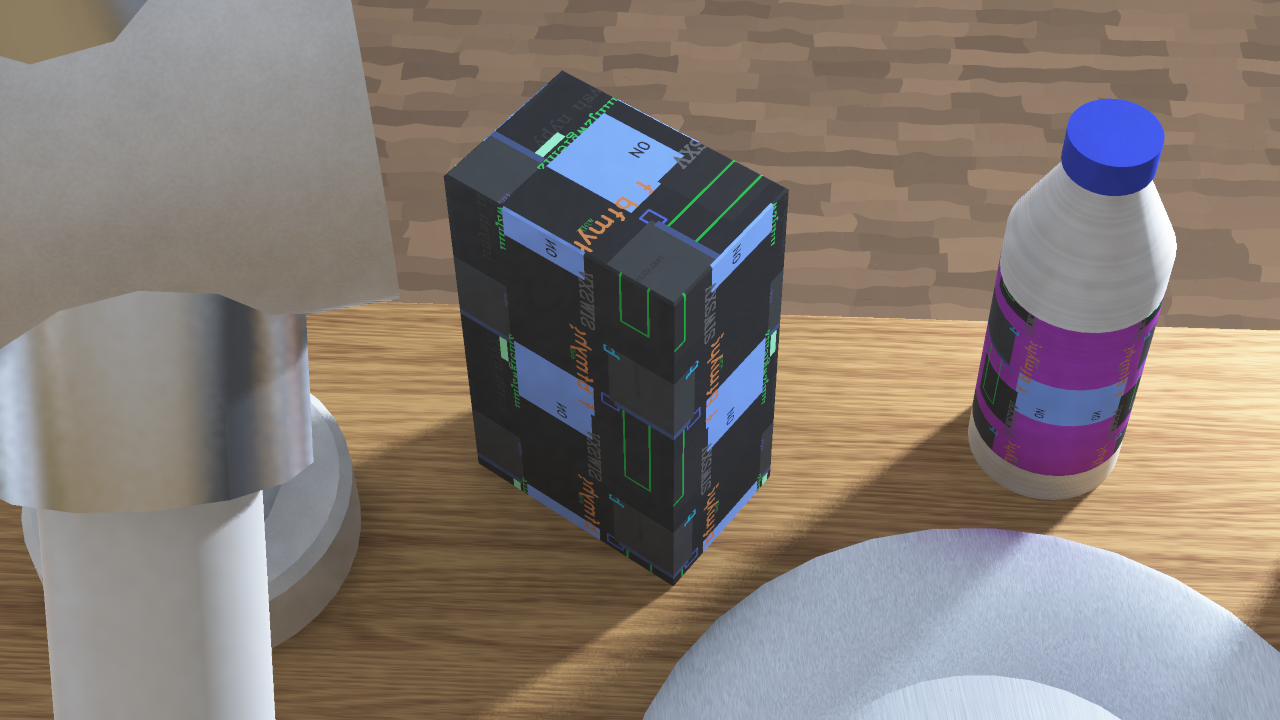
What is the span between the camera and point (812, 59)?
6.902ft

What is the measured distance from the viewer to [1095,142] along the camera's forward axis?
25.24 inches

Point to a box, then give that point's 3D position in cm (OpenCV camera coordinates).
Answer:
(619, 320), at (-0.6, -1.2, 63.4)

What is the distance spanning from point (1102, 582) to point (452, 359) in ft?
0.845

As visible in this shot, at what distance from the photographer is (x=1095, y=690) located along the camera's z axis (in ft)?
2.282

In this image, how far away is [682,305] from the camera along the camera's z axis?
0.614 m

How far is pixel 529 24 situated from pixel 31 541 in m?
1.497

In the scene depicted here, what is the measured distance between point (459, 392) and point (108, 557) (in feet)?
1.254

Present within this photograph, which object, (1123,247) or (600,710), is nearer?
(1123,247)

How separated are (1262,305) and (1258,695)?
4.174 feet

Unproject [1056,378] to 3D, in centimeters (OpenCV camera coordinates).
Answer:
(14.1, 0.6, 69.7)

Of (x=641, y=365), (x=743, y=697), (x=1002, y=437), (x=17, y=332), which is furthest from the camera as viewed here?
(x=1002, y=437)

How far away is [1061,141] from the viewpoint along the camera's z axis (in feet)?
6.650

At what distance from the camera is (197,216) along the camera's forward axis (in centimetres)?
37.5

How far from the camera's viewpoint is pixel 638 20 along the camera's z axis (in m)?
2.143

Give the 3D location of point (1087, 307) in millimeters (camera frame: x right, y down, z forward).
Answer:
(144, -17, 667)

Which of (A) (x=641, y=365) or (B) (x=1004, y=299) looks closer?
(A) (x=641, y=365)

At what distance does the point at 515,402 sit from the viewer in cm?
71.3
